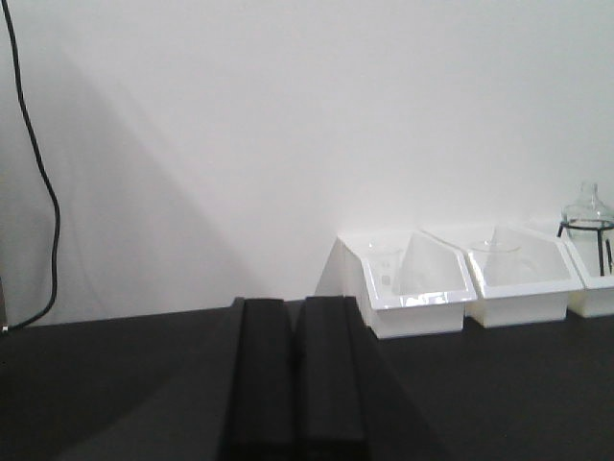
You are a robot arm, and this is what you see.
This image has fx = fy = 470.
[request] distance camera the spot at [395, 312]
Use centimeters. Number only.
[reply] 67.6
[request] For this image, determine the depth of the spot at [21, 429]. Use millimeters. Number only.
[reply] 507
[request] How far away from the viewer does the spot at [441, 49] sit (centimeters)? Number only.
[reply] 85.1
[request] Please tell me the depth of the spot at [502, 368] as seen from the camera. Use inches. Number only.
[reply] 22.9
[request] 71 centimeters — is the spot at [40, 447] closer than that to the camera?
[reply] yes
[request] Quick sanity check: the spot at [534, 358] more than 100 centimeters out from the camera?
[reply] no
